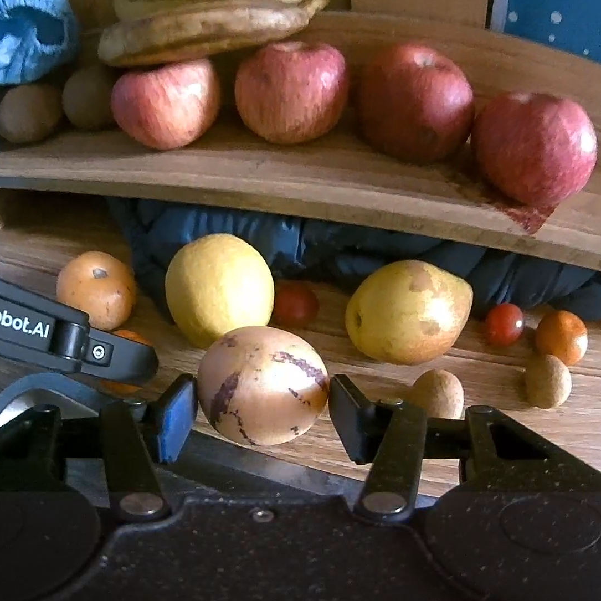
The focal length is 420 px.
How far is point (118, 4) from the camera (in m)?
0.216
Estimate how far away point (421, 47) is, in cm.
19.1
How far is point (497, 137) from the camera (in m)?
0.168
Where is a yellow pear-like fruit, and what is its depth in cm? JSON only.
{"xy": [407, 313], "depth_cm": 17.6}
